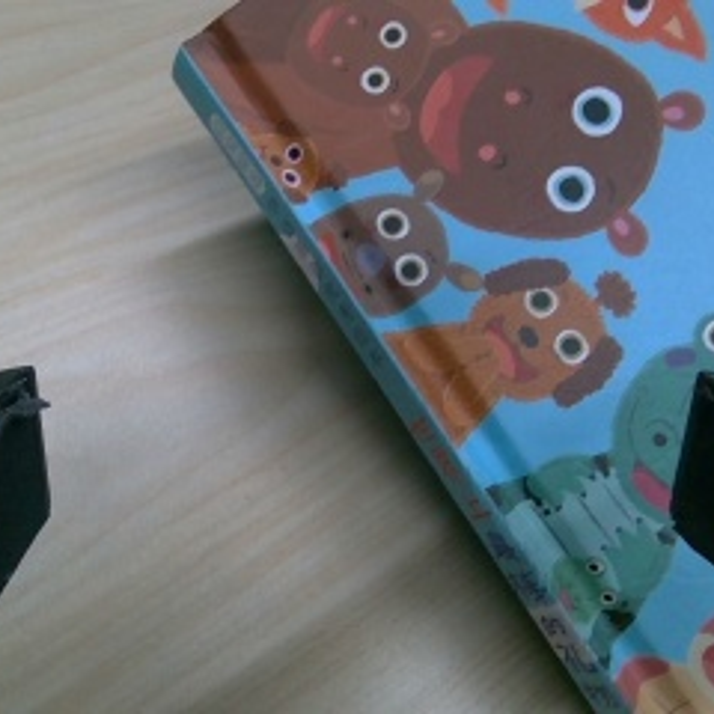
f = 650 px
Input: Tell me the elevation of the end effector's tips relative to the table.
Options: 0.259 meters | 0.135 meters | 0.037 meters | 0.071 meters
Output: 0.037 meters
